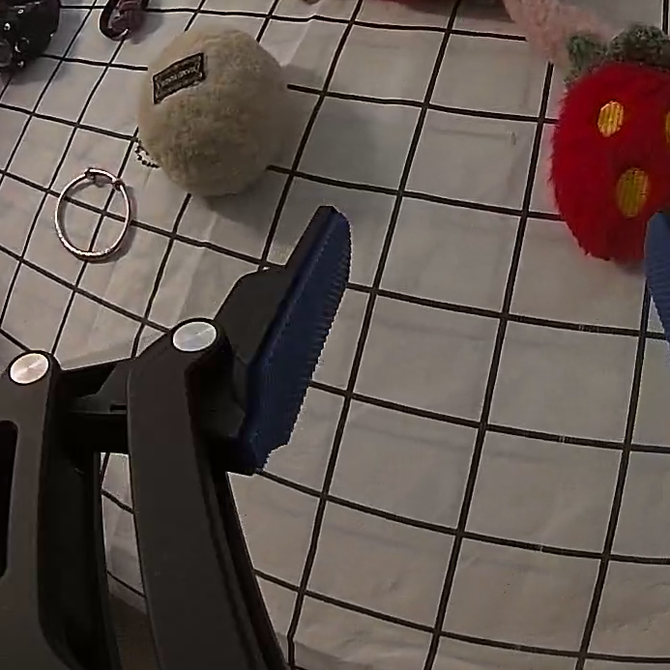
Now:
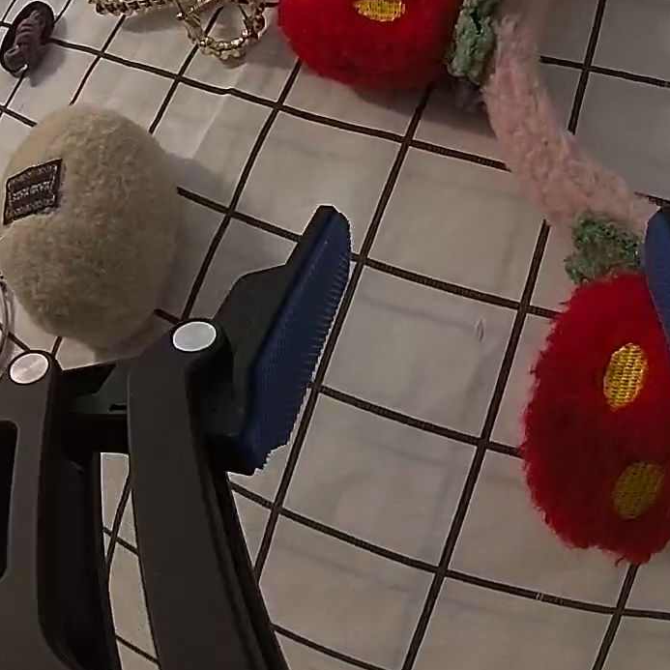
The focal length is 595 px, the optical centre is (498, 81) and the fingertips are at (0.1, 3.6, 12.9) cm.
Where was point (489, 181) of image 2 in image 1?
[507, 48]
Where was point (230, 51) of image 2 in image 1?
out of view
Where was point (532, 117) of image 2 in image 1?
out of view
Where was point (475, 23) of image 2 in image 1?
out of view
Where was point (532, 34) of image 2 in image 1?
out of view
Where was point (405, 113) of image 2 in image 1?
[444, 14]
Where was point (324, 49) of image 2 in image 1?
out of view
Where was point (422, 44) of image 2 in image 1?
out of view
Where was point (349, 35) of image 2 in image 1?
out of view
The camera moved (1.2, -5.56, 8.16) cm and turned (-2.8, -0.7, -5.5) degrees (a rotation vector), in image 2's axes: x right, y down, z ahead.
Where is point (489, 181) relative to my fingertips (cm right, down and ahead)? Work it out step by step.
Same point in image 1: (507, 48)
Lens distortion: small
With the camera's turn undone = (507, 48) rotated by (2.8, 0.7, 5.5) degrees = (519, 20)
Parallax in y = 20 - 181 = -161 px
Pixels from centre = 20 - 81 = -61 px
Depth = (focal length * move down - pixels from centre * move ahead) / parallax = (595 * (-5.56) - (-61) * 8.16) / (-161) = (-3308.2 - (-497.76)) / (-161) = -2810.44 / (-161) = 17.5 cm
Right of the camera = (x - centre x) * depth / focal length = (489 - 498) * 17.5 / 595 = -0.3 cm
Down from the camera = (y - centre y) * depth / focal length = (181 - 81) * 17.5 / 595 = 2.9 cm
From the fingertips = (right, down, depth) - fingertips = (-0.3, 2.9, 17.5) - (0.1, 3.6, 12.9) = (-0.4, -0.7, 4.6) cm
Would the fingertips close on that exact spot? no
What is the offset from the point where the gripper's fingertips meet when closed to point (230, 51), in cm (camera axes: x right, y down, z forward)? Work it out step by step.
Same point in image 1: out of view, so can't triangulate
Depth ≈ 19.9 cm
Right of the camera ≈ -9.6 cm
Down from the camera ≈ -1.1 cm
From the fingertips = (right, down, depth) - fingertips = (-9.6, -1.1, 19.9) - (0.1, 3.6, 12.9) = (-9.7, -4.7, 7.0) cm
Would the fingertips close on that exact spot? no
